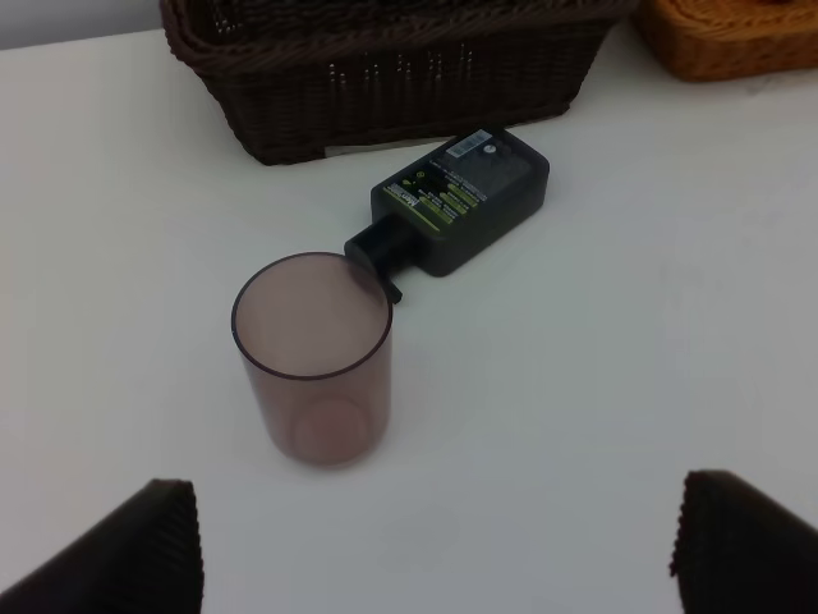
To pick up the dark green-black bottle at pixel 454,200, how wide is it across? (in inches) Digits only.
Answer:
2.7
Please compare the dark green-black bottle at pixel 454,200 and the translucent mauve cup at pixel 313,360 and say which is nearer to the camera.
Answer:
translucent mauve cup
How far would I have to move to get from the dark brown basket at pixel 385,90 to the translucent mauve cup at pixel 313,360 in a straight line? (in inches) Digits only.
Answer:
7.8
